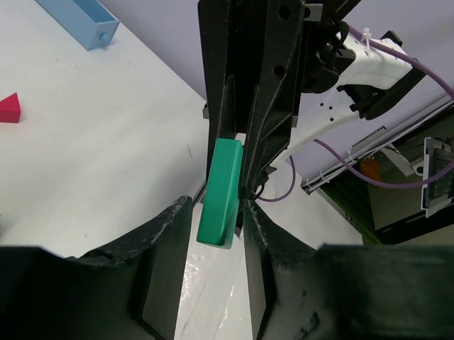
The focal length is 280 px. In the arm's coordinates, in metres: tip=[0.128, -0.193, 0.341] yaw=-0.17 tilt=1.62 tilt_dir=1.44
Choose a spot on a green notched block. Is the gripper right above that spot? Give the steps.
Green notched block: at (218, 219)
Where the gripper would land: (215, 204)
Offset right in the picture ≈ 0.004 m
Offset up in the picture ≈ -0.006 m
Picture right, in the arm's axes = (cos(yaw), sin(yaw)) = (cos(-0.17), sin(-0.17)) = (0.986, -0.169)
Picture up, in the arm's axes = (-sin(yaw), cos(yaw)) = (0.169, 0.986)
Move = offset right × picture right + offset up × picture up = 0.004 × (0.986, -0.169) + (-0.006) × (0.169, 0.986) = (0.003, -0.007) m
Target = tip + move = (0.128, -0.193) + (0.003, -0.007) = (0.131, -0.200) m
Length of the move = √(0.003² + (-0.007)²) = 0.008 m
Lined up (within 0.02 m)? 0.008 < 0.02, so yes
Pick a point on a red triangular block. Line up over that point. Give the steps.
Red triangular block: at (10, 106)
Where the gripper would land: (215, 204)
Offset right in the picture ≈ -0.193 m
Offset up in the picture ≈ 0.274 m
Picture right, in the arm's axes = (cos(yaw), sin(yaw)) = (cos(-0.17), sin(-0.17)) = (0.986, -0.169)
Picture up, in the arm's axes = (-sin(yaw), cos(yaw)) = (0.169, 0.986)
Move = offset right × picture right + offset up × picture up = -0.193 × (0.986, -0.169) + 0.274 × (0.169, 0.986) = (-0.144, 0.303) m
Target = tip + move = (0.128, -0.193) + (-0.144, 0.303) = (-0.016, 0.110) m
Length of the move = √((-0.144)² + 0.303²) = 0.335 m
Lined up before the move (within 0.02 m)? 0.335 ≥ 0.02, so no
